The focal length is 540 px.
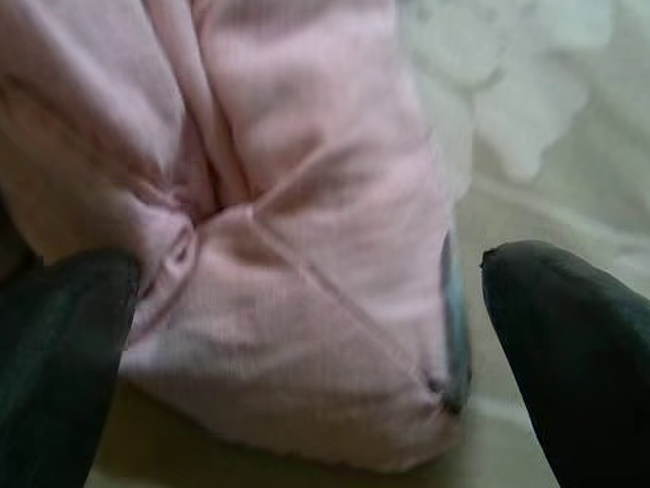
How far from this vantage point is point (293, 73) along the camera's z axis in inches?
3.86

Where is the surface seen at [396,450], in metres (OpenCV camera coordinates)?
(0.013, 0.038, 0.096)

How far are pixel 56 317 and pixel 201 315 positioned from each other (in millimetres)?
31

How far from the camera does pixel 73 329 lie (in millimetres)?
69

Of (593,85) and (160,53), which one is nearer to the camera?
(160,53)

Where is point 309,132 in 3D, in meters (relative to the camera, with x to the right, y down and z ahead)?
(-0.003, -0.021, 0.097)

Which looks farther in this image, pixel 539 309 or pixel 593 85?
pixel 593 85

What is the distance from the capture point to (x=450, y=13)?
161 mm

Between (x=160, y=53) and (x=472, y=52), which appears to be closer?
(x=160, y=53)

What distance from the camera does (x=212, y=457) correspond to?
0.345ft

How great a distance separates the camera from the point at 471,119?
0.150 metres

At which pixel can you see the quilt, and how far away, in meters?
[282,194], 0.097 meters

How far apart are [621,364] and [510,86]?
10.8cm

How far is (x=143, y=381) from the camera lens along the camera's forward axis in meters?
0.096

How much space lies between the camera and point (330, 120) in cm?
9.8

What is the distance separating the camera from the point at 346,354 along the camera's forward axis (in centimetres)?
9.2

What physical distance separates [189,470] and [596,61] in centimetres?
16.0

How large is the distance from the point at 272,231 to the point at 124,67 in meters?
0.037
